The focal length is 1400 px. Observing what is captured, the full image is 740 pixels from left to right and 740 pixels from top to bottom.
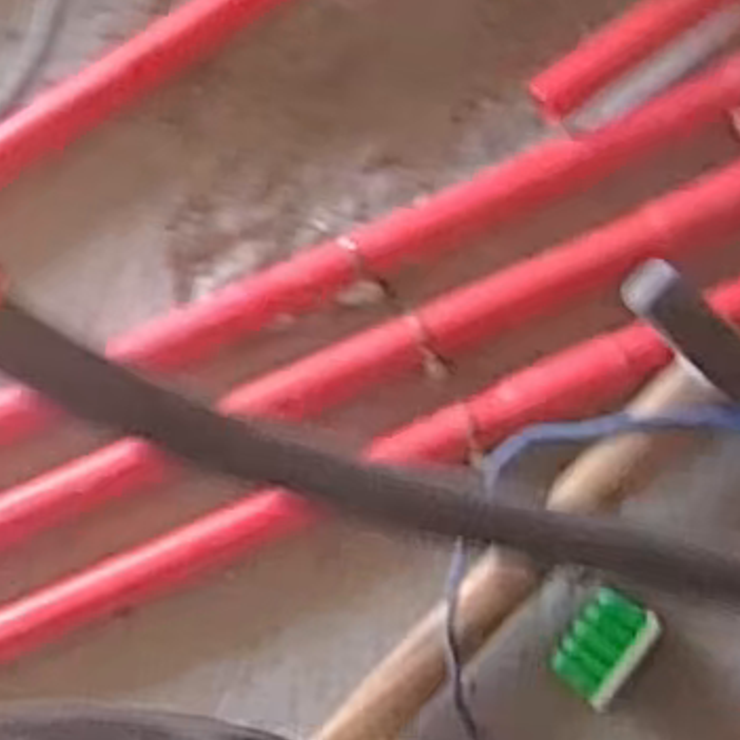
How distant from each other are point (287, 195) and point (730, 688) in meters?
0.282

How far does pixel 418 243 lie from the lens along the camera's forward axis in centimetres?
59.6

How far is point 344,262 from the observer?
594 millimetres

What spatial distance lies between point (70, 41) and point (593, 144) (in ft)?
0.753

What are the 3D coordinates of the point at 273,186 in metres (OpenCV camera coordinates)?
(-0.042, -0.081, 0.613)

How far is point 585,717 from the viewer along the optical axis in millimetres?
588

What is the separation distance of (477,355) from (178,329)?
0.419 feet

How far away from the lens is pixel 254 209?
24.12 inches

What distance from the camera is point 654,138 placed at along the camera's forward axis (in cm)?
58.3

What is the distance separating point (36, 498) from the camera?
61.0cm

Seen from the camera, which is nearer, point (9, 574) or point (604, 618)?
point (604, 618)

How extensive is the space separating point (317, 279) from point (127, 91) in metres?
0.116

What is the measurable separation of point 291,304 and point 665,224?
6.32 inches

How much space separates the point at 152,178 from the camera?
2.003 ft

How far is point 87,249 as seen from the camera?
2.029 ft

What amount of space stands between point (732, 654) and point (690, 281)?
15.7 centimetres

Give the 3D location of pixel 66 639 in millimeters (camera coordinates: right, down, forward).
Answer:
(-131, 116, 615)

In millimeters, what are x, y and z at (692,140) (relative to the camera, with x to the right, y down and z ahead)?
(135, -96, 579)

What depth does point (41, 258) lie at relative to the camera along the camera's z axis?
0.618 metres
